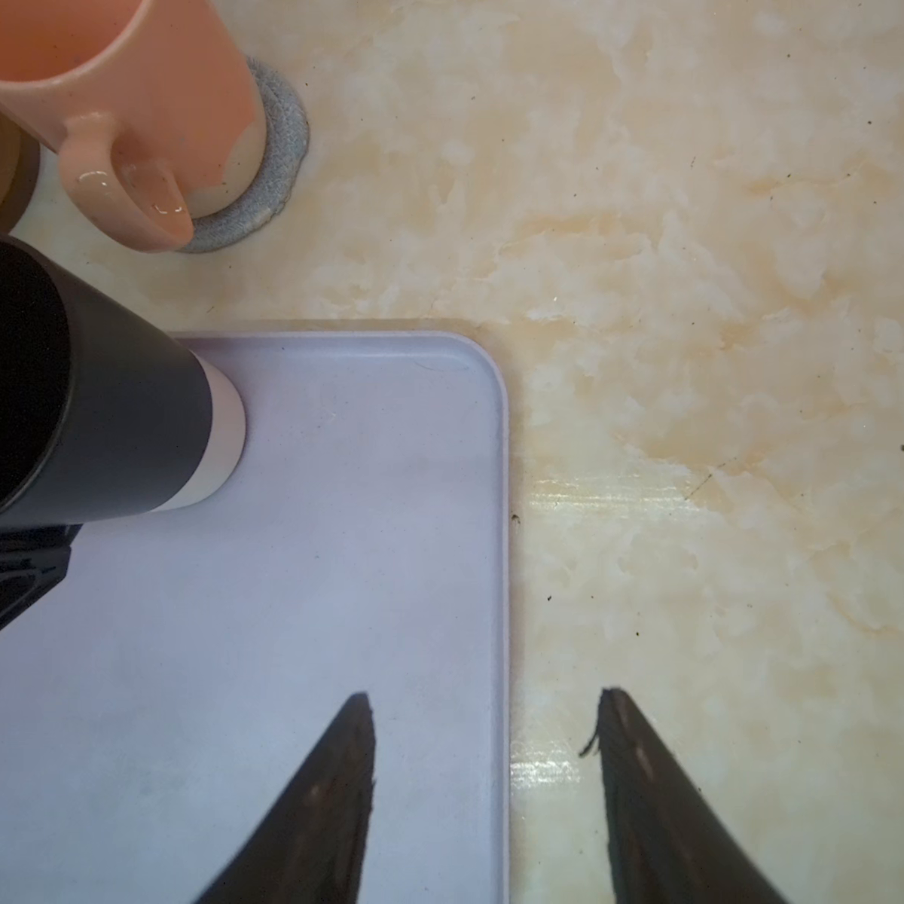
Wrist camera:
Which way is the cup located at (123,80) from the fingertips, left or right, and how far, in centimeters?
left by 12.3 centimeters

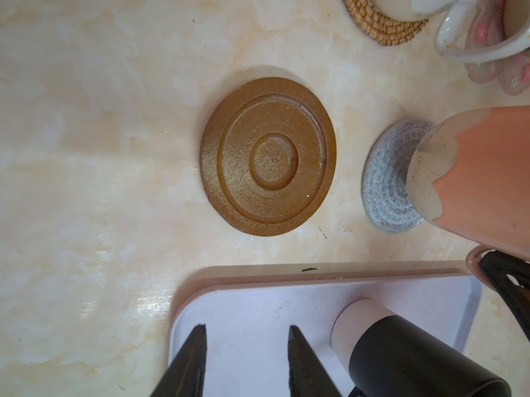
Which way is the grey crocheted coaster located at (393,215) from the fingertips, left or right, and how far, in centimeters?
right by 14.8 centimeters

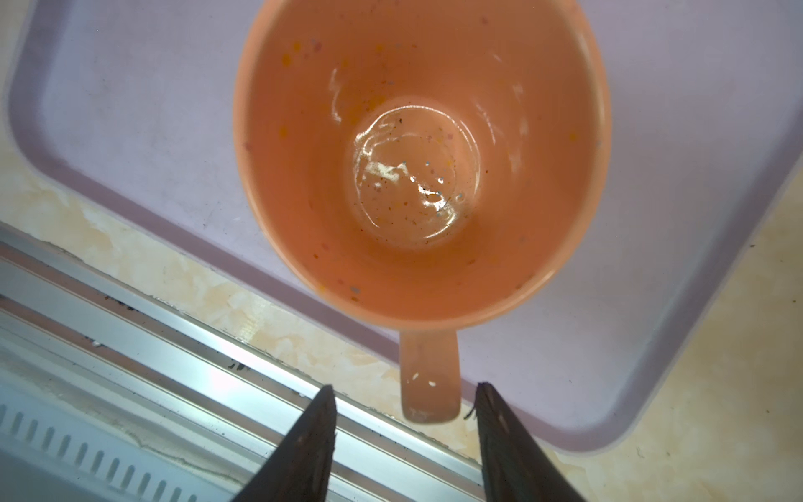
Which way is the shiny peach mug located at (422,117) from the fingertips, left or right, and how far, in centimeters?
right by 1.1 centimeters

